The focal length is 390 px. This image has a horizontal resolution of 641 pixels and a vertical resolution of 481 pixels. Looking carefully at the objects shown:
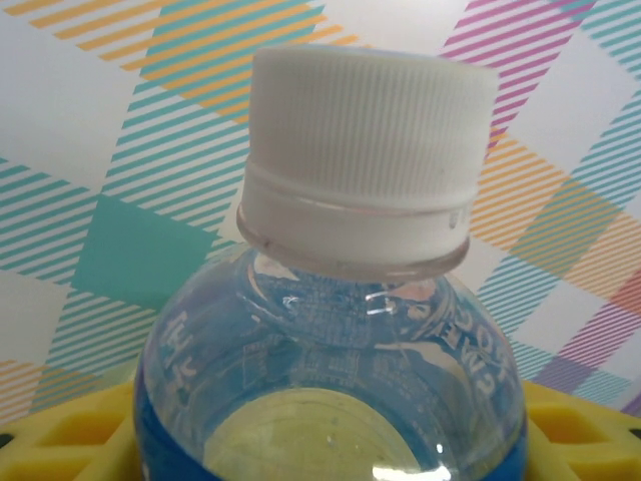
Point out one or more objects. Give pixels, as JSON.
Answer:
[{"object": "white-capped bottle", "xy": [341, 302]}]

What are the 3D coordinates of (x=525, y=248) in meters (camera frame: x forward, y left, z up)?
(0.386, -0.208, -0.006)

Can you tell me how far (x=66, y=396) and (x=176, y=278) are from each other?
165mm

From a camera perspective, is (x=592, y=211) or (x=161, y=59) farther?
(x=592, y=211)

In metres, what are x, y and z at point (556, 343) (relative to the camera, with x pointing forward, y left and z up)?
(0.471, -0.292, -0.123)

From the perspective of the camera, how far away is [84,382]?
35.6 centimetres

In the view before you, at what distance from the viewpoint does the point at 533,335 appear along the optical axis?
0.455 m

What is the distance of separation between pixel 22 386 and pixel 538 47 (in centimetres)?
50.8

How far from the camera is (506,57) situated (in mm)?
290

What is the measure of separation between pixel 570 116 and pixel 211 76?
0.948 ft

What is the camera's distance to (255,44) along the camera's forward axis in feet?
0.832

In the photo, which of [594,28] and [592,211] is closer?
[594,28]

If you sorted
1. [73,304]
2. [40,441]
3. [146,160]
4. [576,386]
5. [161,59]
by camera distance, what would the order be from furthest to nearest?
1. [576,386]
2. [73,304]
3. [146,160]
4. [161,59]
5. [40,441]

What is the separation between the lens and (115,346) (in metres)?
0.344

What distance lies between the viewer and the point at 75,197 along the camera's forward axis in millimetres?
277

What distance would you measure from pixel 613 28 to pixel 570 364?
391 mm

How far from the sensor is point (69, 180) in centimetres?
27.0

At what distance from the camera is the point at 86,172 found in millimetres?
270
